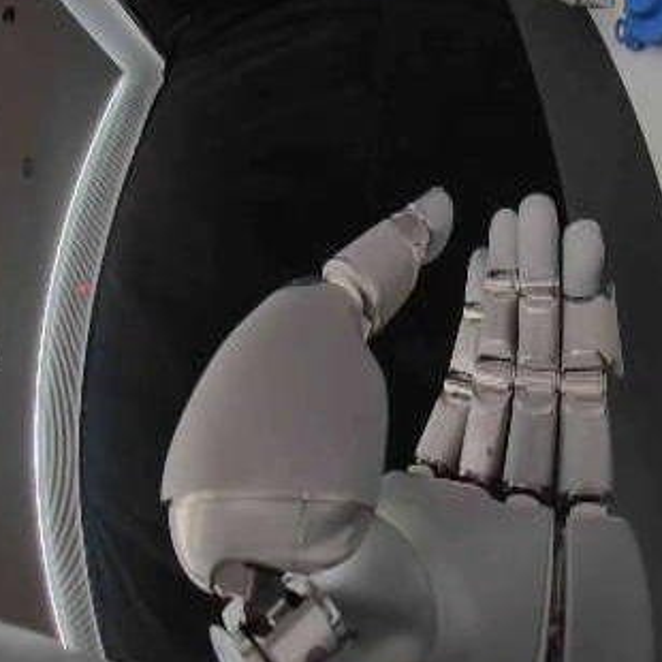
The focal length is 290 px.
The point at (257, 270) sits eighty centimetres from the camera.
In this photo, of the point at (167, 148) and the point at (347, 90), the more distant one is the point at (167, 148).
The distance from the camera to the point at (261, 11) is one hundred twenty-six centimetres.
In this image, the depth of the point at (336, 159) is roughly seventy-nine centimetres.
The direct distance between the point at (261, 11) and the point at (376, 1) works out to seventy-six centimetres.
